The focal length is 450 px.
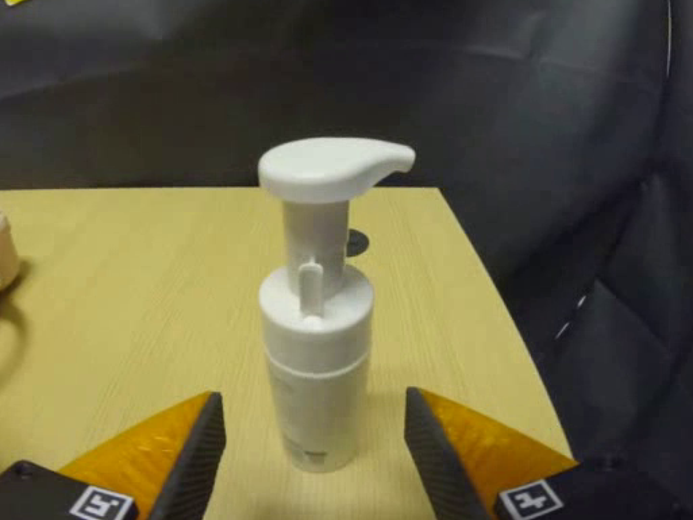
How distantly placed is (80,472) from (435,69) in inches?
25.24

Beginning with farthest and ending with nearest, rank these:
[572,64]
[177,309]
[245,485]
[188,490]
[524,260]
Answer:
[524,260]
[572,64]
[177,309]
[245,485]
[188,490]

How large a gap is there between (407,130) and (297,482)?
0.552 metres

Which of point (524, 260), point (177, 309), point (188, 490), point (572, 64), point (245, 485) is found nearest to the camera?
point (188, 490)

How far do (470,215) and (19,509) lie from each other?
0.740 meters

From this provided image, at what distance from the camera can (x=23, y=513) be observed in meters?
0.057

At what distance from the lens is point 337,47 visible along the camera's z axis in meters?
0.554

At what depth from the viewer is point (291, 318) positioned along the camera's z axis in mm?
163

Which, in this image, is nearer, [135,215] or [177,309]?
[177,309]

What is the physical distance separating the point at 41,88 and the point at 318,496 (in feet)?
2.586

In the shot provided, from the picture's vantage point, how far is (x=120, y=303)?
0.413 metres

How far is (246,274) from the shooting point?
1.535ft

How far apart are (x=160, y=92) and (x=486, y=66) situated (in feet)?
1.611

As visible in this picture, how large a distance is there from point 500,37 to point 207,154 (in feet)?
1.612

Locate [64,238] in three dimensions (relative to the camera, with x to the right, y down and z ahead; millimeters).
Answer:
(-388, -31, 525)

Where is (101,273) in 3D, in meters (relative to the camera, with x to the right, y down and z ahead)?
(-0.279, 0.020, 0.456)

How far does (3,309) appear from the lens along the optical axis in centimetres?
38.3

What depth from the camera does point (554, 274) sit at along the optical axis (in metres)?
0.806

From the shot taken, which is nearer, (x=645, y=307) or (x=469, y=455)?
(x=469, y=455)

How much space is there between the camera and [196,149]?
655 mm

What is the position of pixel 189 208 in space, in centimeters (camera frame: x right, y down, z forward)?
(-22.2, -8.4, 60.3)

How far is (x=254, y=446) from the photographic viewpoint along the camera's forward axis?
284 millimetres

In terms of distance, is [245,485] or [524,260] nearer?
[245,485]
